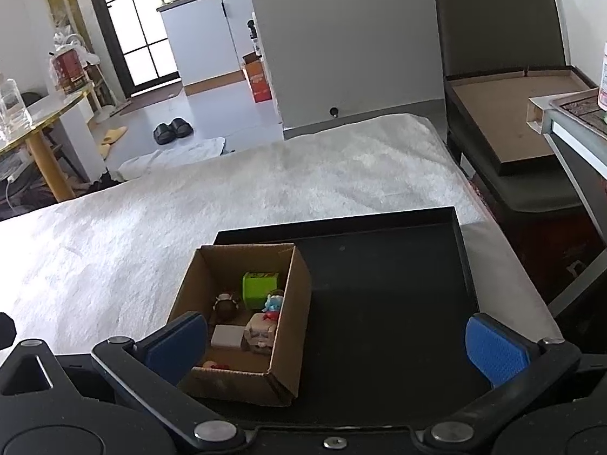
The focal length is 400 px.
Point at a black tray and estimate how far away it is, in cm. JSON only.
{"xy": [394, 262], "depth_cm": 54.8}
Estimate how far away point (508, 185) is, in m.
0.656
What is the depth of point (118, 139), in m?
2.254
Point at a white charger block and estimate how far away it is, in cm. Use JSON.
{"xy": [226, 338], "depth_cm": 46.6}
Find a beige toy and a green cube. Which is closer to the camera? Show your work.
Beige toy: pixel (260, 330), depth ≈ 43.8 cm
Green cube: pixel (258, 287), depth ≈ 48.5 cm
Compare the depths: 43.8 < 48.5
Answer: beige toy
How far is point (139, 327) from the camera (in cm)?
52.4
